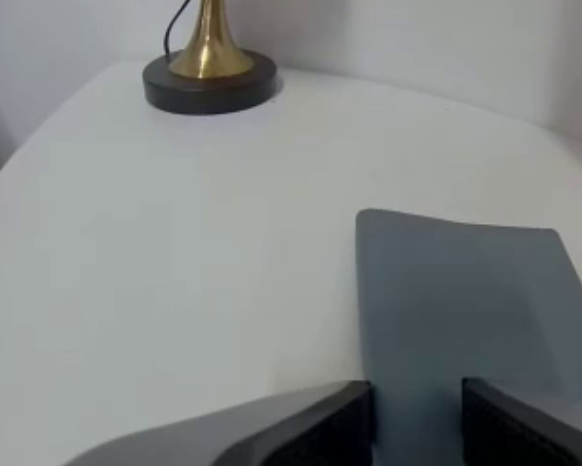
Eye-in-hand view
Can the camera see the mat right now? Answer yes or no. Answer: yes
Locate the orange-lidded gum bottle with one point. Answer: no orange-lidded gum bottle in view
